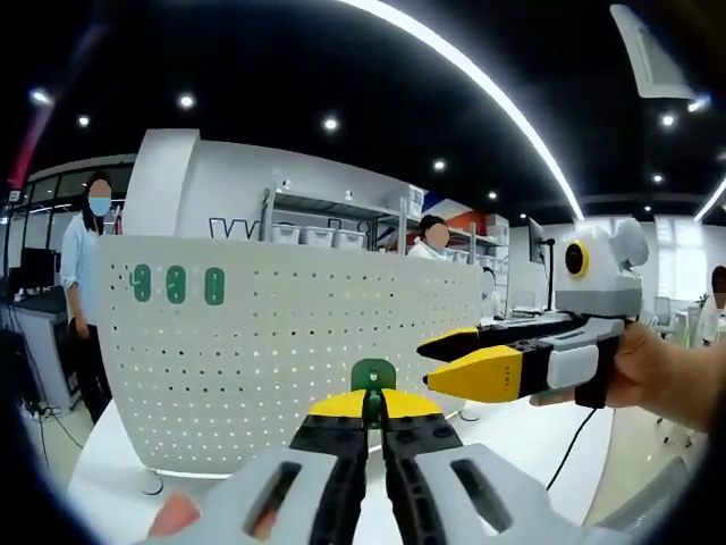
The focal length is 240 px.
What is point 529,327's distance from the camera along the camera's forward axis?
0.487 feet

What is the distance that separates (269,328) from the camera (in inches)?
11.03

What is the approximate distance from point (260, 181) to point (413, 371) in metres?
2.75

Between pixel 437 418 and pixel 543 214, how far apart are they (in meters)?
6.33

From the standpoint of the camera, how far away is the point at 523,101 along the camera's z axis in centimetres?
167.5

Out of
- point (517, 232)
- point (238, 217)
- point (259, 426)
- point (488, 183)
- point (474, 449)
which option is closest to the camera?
point (474, 449)

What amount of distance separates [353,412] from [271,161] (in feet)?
9.99

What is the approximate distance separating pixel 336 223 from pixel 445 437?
119.94 inches

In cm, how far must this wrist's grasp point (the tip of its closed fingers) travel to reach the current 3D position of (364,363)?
0.4

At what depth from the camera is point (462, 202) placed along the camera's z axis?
4.48 metres

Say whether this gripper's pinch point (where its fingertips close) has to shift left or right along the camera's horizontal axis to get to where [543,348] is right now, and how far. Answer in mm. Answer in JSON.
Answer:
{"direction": "right", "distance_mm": 95}

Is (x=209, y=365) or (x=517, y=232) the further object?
(x=517, y=232)

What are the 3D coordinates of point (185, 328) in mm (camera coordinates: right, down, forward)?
(-222, 62, 222)

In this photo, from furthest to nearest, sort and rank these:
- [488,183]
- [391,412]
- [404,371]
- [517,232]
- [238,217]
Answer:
1. [517,232]
2. [488,183]
3. [238,217]
4. [404,371]
5. [391,412]

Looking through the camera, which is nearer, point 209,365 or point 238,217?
point 209,365

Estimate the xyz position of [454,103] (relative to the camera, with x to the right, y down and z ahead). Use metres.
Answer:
(0.948, -1.940, 2.040)

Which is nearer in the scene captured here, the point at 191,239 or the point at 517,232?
the point at 191,239

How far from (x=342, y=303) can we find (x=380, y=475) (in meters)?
0.31

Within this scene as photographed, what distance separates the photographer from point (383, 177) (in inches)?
133.10

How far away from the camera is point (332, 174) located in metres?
2.93

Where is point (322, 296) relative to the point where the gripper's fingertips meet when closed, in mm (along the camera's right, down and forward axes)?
(-60, -25, 193)

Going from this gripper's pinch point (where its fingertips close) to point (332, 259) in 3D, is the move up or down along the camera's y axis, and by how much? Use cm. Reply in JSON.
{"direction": "up", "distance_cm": 7.5}

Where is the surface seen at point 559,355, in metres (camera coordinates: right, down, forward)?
(0.100, 0.041, 0.092)

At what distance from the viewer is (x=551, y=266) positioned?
163.2 centimetres

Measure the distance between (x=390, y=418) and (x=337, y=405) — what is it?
0.02 m

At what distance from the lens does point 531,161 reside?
2.81 metres

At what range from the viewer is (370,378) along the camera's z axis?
12.6 cm
